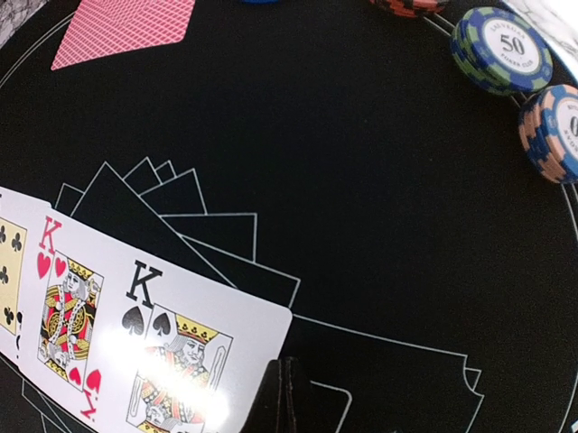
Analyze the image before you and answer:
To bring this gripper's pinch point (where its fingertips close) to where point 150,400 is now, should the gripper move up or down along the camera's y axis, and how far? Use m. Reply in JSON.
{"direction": "down", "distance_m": 0.020}

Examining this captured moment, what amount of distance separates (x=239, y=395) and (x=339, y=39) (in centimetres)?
13.9

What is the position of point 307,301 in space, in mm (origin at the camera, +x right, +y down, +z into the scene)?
(8, 28, 97)

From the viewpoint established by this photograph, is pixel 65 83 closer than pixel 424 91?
No

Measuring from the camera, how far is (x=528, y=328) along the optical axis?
8.5 centimetres

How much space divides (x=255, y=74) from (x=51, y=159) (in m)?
0.104

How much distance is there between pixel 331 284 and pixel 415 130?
61 mm

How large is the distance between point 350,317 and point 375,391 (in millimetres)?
29

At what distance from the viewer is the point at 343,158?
10.3 cm

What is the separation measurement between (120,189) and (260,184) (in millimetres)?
57

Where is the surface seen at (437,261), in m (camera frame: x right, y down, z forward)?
(0.052, 0.016, 0.094)

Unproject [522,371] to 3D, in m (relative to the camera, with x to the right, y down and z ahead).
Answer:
(0.091, 0.059, 0.083)

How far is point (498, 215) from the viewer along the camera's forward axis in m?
0.093

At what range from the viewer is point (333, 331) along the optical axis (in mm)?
95

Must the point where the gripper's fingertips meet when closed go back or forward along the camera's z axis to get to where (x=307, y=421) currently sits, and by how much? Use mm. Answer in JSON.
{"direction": "back", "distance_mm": 34}

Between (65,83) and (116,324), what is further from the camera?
(65,83)

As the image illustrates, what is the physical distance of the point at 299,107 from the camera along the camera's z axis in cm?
10.7

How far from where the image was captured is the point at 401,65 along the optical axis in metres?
0.105

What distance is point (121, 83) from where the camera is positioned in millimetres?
120

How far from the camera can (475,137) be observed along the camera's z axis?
3.86 inches

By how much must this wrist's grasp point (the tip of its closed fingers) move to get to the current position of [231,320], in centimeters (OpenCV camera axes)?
(-1.8, -1.6, 0.6)

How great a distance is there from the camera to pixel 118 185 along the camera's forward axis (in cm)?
11.2

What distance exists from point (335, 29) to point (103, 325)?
151mm

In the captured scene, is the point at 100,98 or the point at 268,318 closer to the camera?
the point at 268,318

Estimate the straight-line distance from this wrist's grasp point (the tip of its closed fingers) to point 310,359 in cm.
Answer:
0.9
